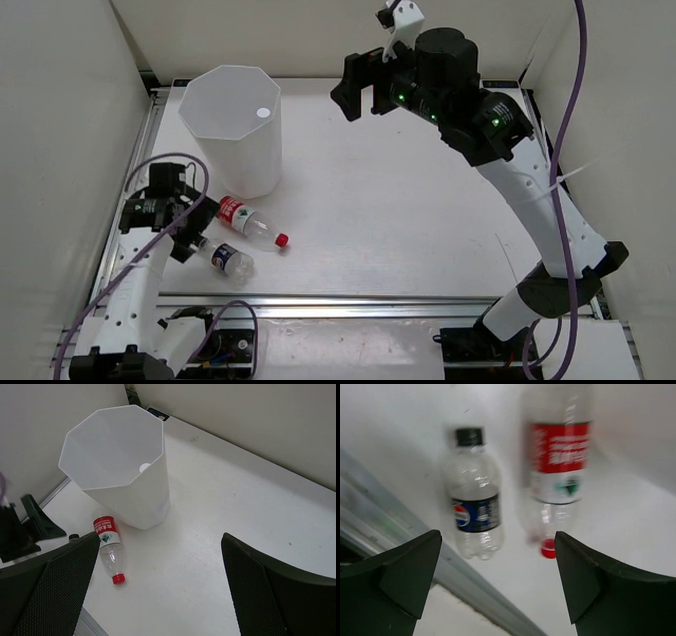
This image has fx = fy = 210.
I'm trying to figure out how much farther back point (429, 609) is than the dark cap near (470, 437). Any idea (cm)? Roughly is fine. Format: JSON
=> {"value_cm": 12}
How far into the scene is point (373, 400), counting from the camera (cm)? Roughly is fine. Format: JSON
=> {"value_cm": 21}
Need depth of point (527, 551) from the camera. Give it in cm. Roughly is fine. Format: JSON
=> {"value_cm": 36}
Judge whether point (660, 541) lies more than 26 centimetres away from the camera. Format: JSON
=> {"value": true}
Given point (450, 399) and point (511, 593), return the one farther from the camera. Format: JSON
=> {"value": "point (511, 593)"}
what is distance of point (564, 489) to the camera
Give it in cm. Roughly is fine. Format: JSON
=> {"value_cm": 24}
